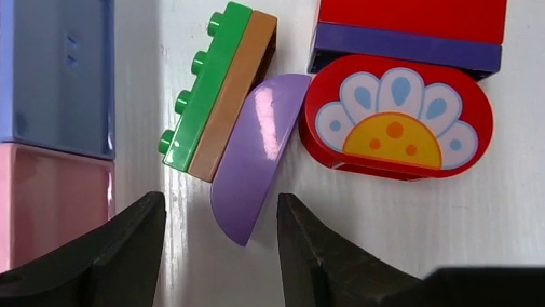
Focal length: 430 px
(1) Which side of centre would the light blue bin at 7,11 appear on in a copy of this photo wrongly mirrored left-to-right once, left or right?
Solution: right
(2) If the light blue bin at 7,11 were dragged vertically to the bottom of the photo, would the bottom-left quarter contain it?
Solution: yes
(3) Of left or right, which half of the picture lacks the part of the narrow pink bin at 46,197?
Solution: right
